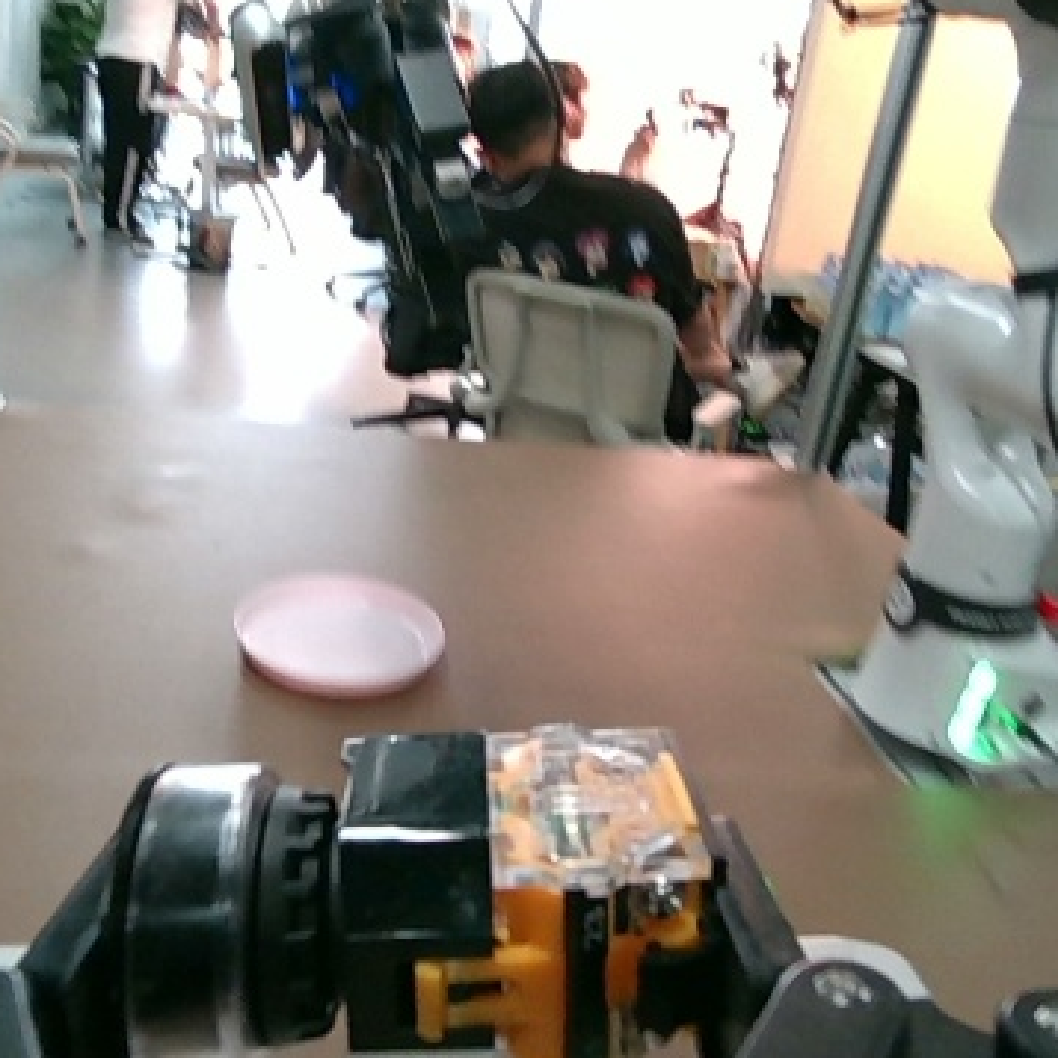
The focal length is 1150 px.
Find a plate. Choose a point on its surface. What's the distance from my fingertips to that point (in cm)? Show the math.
Where the fingertips would meet: at (432, 865), depth: about 16.4 cm
Plate: at (327, 632), depth: about 102.9 cm
Ahead = object depth - fingertip depth = 102.9 - 16.4 = 86.5 cm
Right of the fingertips: about -14.8 cm
Down from the fingertips: about 11.8 cm
Straight-line distance = sqrt(ahead^2 + right^2 + down^2) = sqrt(86.5^2 + (-14.8)^2 + 11.8^2) = 88.5 cm
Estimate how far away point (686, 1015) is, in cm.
12.5
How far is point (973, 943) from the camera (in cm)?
77.3
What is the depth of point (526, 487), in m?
1.481
